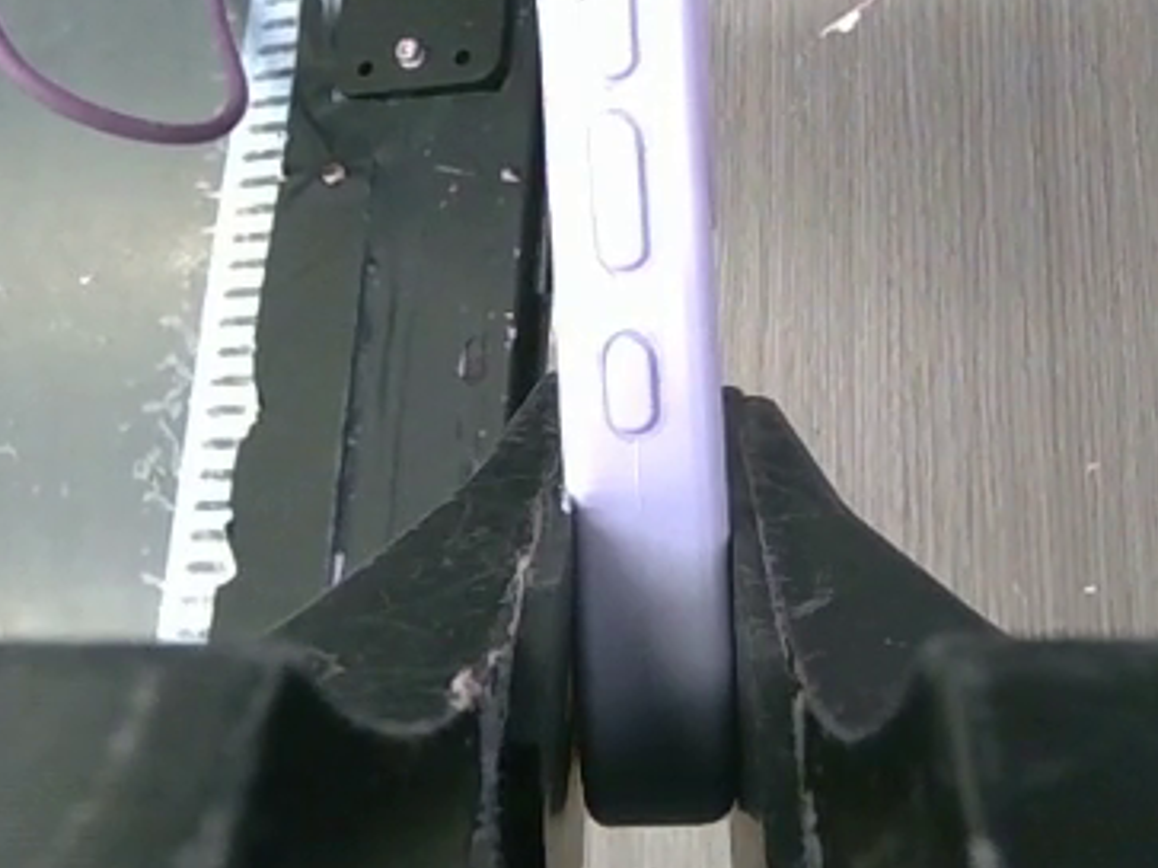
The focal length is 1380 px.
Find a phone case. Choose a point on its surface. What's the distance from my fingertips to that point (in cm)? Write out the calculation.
Where the fingertips would meet: pixel (661, 416), depth ≈ 14.9 cm
Phone case: pixel (639, 703), depth ≈ 10.0 cm
Forward = object depth - fingertip depth = 10.0 - 14.9 = -4.9 cm
Right of the fingertips ≈ -0.1 cm
Down from the fingertips ≈ 1.5 cm
Straight-line distance = √(forward² + right² + down²) = √((-4.9)² + (-0.1)² + 1.5²) = 5.1 cm
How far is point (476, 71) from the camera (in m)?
0.49
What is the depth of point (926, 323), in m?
0.42
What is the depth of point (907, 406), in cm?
41.9
